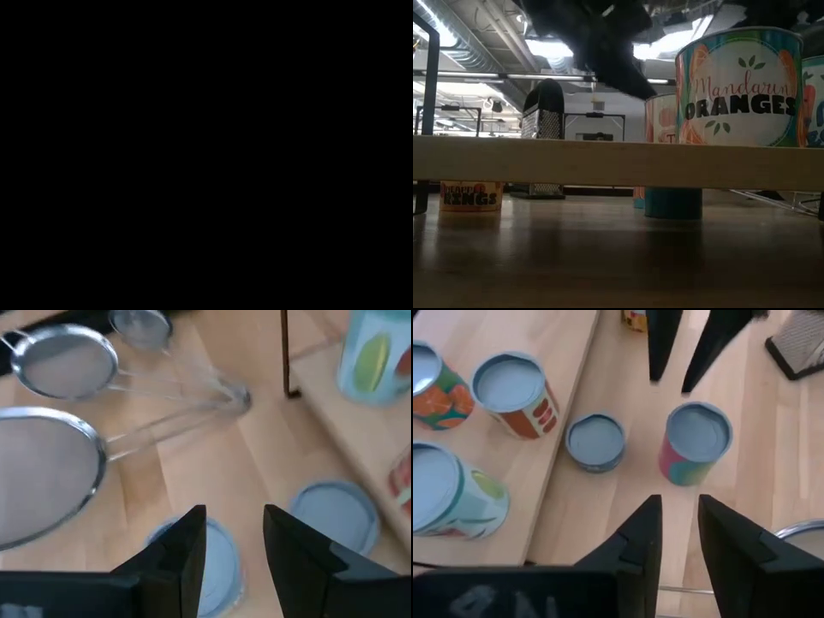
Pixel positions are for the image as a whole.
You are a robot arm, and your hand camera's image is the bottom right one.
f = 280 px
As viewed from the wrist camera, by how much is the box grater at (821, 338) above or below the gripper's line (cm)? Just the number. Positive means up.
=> +8.3
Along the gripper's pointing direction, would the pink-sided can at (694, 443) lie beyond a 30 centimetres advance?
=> no
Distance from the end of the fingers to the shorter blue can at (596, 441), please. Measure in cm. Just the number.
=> 22.5
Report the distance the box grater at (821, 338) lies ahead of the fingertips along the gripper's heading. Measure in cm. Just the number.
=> 28.2
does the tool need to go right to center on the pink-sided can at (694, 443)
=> yes
